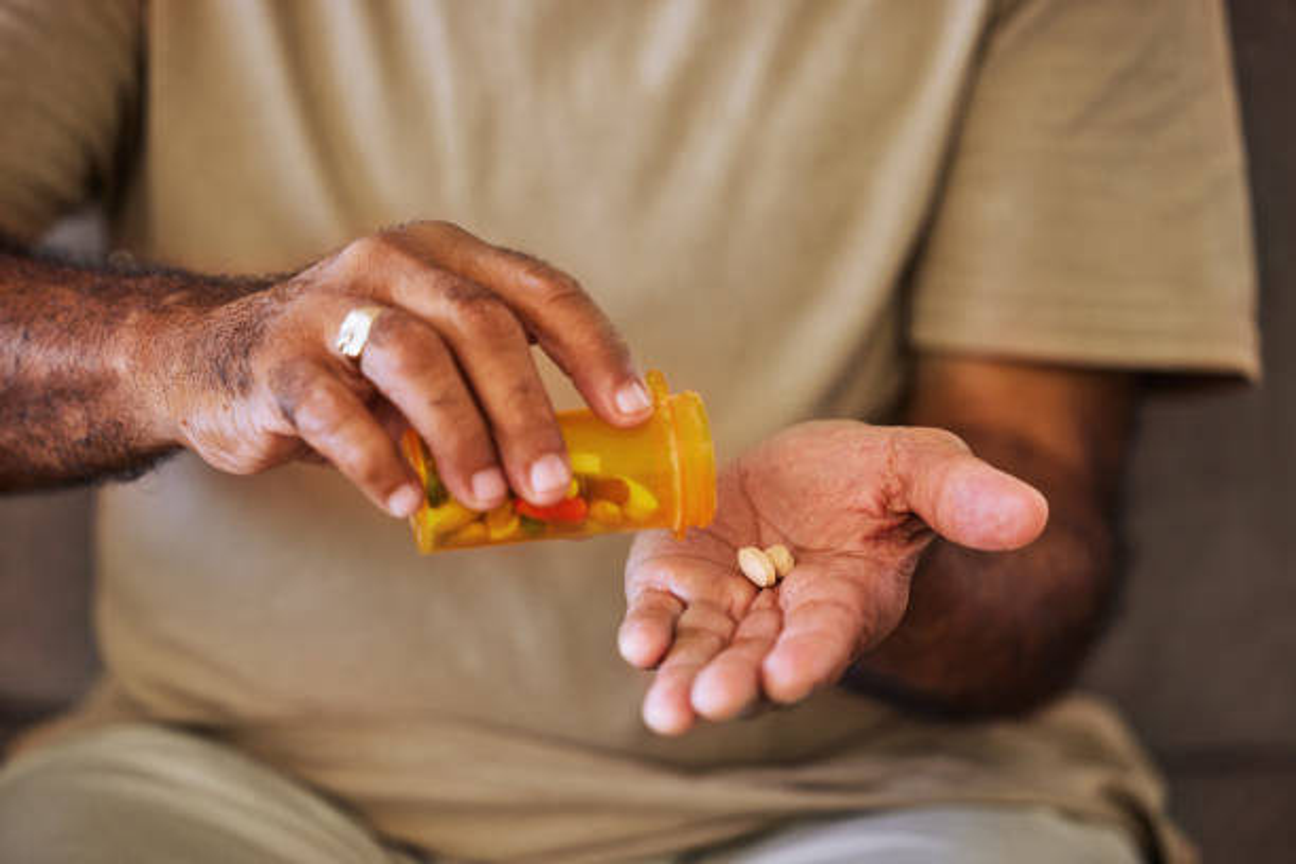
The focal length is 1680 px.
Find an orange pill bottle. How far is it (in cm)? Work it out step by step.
Pixel: (598, 483)
Opposite edges: (411, 524), (714, 452)
Span in the image = sqrt((714 - 411)^2 + (524 - 452)^2) = 311 px
Real span ≈ 7.6 cm
Depth = focal length * real span / span in the image = 1680 * 7.6 / 311 = 41.1 cm
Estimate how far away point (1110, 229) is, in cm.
59.8
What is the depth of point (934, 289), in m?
0.605
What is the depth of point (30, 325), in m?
0.469
